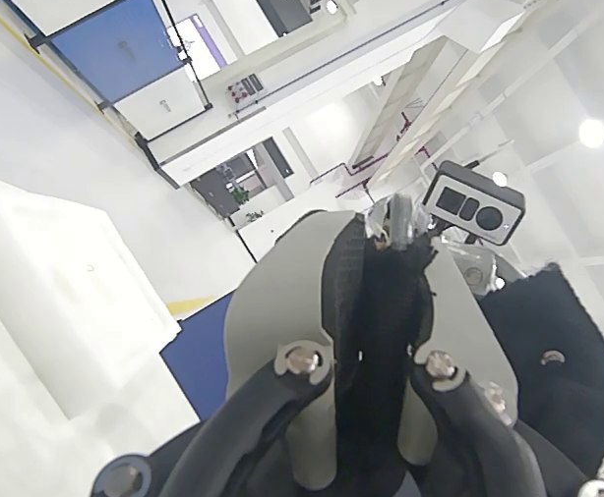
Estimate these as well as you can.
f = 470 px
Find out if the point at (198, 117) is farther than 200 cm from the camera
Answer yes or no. Yes.
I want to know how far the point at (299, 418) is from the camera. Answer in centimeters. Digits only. 8.4
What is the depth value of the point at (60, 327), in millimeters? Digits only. 390
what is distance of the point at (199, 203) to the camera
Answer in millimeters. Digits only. 6568
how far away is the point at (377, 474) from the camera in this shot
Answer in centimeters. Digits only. 11.3
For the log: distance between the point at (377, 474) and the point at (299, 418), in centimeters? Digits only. 4.2
